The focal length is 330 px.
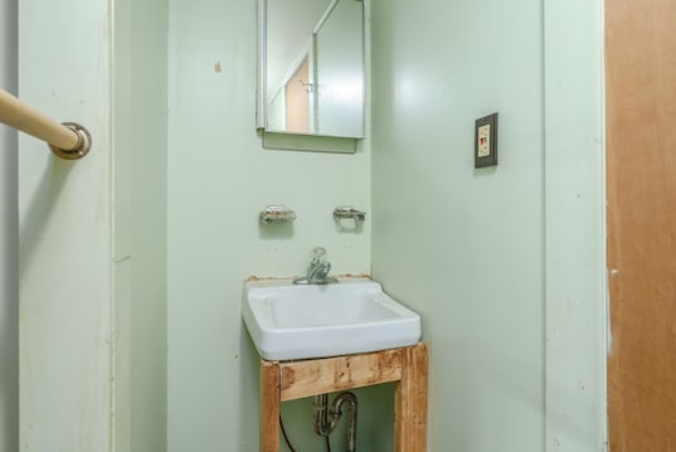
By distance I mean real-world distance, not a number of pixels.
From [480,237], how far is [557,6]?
448 mm

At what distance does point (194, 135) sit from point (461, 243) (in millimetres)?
981

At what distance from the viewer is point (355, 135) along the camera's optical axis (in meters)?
1.32

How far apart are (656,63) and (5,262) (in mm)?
906

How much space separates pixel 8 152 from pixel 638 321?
0.89 m

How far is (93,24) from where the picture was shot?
0.45m

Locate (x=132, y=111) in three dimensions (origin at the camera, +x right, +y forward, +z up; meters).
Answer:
(-0.41, 0.67, 0.23)

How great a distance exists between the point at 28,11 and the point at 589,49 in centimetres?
80

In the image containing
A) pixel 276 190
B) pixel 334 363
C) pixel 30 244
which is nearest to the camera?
pixel 30 244

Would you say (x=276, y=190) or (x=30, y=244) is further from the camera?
(x=276, y=190)

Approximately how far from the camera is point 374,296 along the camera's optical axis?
47.7 inches

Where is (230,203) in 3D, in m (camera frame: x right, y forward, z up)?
(-0.40, 1.24, 0.09)

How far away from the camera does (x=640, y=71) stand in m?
0.45

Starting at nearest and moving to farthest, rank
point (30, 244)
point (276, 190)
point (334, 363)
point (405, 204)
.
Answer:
point (30, 244) → point (334, 363) → point (405, 204) → point (276, 190)

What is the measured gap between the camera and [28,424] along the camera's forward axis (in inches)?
17.5

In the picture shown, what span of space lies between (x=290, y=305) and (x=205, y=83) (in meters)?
0.86

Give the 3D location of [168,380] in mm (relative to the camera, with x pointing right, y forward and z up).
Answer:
(-592, 1186, -538)

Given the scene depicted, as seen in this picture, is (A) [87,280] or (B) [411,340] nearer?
(A) [87,280]

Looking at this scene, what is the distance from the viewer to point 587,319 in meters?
0.52

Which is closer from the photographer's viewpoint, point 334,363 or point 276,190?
point 334,363

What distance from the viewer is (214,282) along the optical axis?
1.23 meters

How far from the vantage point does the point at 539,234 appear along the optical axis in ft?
1.97

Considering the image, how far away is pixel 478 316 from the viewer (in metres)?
0.75
